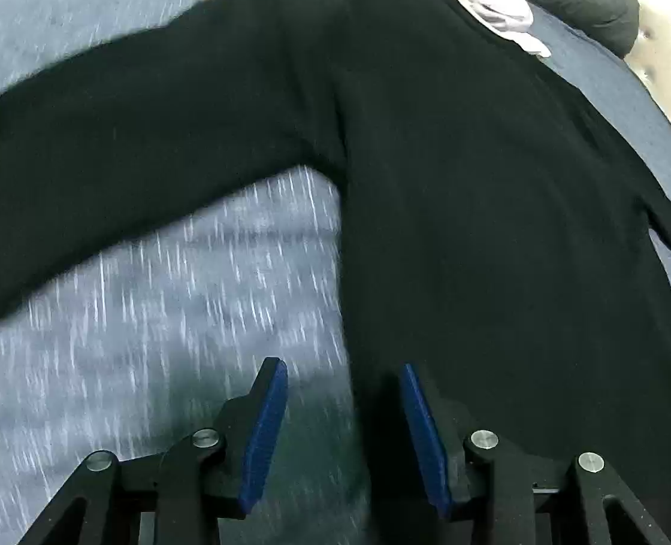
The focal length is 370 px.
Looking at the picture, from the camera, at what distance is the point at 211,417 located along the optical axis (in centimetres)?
13.2

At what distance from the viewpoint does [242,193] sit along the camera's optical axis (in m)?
0.171

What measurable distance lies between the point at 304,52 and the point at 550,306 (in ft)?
0.725

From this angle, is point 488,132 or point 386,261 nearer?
point 386,261

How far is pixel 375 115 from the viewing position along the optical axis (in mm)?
200

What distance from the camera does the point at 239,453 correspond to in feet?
0.243

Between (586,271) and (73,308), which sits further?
(586,271)

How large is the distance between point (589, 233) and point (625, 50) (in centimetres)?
98.8

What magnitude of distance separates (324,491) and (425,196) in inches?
6.13

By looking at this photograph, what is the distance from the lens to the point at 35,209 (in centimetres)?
12.0

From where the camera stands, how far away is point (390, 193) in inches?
7.20

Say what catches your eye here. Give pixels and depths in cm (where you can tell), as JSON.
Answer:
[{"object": "grey-blue bed", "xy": [12, 41]}, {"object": "black garment", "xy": [462, 149], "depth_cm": 22.8}]

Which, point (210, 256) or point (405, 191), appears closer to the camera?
point (210, 256)

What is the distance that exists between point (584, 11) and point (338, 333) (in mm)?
1056

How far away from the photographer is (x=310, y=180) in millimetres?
185

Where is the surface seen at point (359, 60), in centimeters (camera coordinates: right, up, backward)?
(1.5, 14.0, -21.5)

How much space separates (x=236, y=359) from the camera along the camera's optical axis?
0.145m

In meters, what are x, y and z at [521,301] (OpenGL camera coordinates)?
(0.108, -0.017, -0.196)
